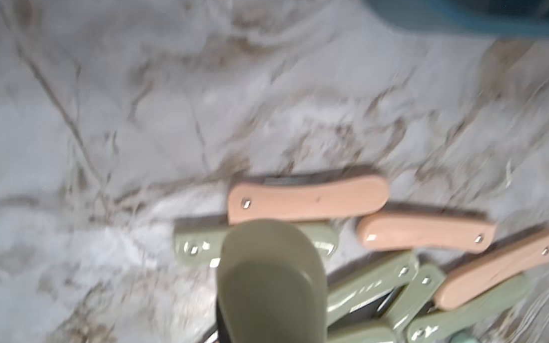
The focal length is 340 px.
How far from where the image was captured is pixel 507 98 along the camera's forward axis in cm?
22.0

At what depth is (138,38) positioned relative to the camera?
17.4cm

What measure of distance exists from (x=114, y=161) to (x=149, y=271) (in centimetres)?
6.3

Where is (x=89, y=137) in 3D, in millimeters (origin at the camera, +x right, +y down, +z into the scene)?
(-97, -16, 178)

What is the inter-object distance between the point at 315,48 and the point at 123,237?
147 millimetres

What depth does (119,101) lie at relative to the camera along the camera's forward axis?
0.582 ft

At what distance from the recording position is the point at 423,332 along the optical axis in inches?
9.09

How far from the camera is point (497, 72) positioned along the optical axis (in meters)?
0.215

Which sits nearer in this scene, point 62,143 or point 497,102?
point 62,143

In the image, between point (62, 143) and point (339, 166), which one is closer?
point (62, 143)

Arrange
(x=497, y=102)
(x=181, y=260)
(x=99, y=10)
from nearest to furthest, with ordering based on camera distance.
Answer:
(x=99, y=10) → (x=181, y=260) → (x=497, y=102)

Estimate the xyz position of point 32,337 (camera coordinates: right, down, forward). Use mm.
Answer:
(-140, 90, 190)

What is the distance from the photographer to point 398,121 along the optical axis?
0.685ft

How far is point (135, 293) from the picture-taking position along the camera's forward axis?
0.196 m

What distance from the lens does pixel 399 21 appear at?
0.569ft

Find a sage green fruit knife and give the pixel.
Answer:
[272, 296]

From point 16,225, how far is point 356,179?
189 millimetres

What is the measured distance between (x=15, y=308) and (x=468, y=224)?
0.916ft
